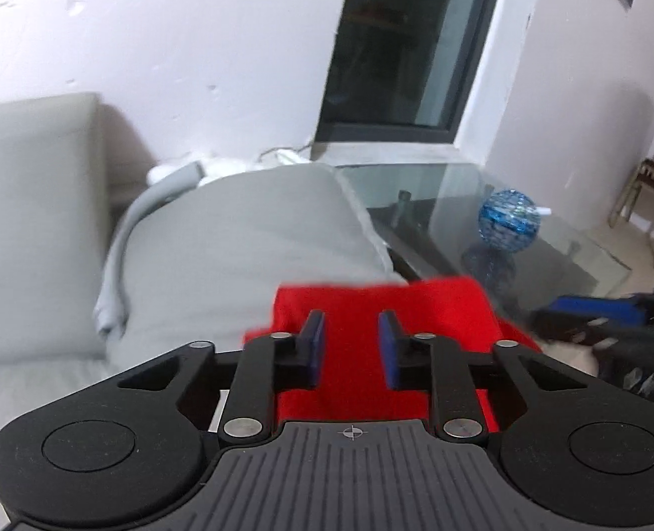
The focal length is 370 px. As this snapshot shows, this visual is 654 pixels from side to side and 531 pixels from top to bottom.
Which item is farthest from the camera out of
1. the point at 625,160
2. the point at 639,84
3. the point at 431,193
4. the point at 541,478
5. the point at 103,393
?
the point at 625,160

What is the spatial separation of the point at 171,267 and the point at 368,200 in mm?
363

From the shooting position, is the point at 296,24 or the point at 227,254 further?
the point at 296,24

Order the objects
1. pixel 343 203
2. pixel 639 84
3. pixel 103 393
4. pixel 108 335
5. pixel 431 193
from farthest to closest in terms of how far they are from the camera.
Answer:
pixel 639 84
pixel 431 193
pixel 343 203
pixel 108 335
pixel 103 393

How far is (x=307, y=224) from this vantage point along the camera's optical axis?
0.37 m

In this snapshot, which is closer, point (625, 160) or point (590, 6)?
point (590, 6)

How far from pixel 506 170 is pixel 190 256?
3.124 ft

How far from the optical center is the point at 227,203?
0.38m

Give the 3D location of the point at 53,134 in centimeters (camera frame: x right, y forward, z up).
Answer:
(-28.6, 28.9, 12.6)

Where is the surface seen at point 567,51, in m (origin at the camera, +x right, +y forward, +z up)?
(0.697, 0.783, 0.617)

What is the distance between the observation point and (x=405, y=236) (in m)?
0.54

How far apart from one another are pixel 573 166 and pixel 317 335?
1.53m

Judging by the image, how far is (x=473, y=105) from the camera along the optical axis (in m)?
0.87

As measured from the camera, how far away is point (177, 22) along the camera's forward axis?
0.38 metres

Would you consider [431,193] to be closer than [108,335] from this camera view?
No

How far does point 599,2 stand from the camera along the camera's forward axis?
70.5 centimetres

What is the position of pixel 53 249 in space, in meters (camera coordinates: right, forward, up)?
(-0.288, 0.314, 0.010)

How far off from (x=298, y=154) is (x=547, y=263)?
461 millimetres

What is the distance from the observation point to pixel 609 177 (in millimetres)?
1552

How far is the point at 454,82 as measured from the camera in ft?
2.79

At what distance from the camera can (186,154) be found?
0.50 m

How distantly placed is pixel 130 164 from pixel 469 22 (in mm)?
840

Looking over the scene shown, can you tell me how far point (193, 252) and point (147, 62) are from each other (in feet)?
0.90
